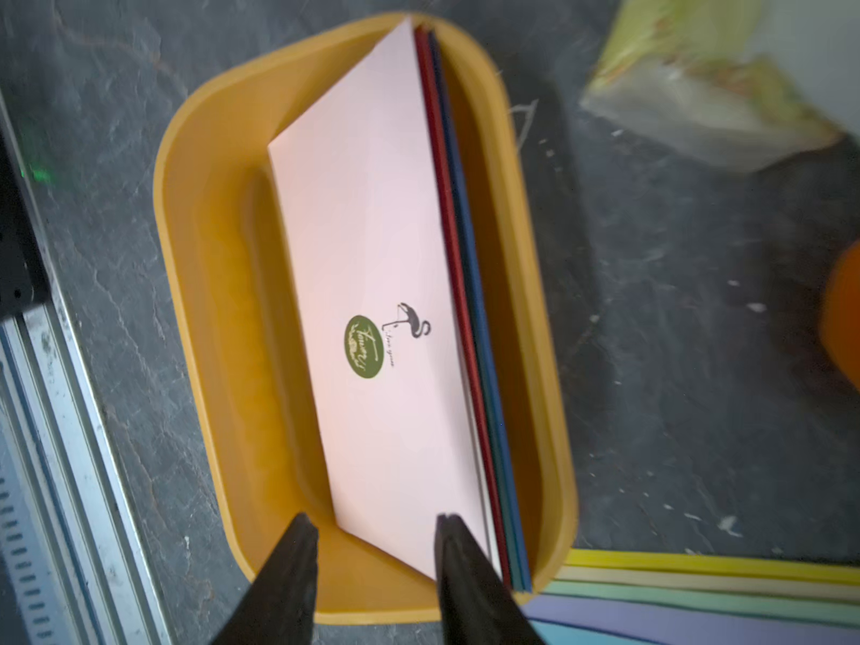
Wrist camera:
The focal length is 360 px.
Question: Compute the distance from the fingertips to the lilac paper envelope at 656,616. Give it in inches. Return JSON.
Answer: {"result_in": 8.7}

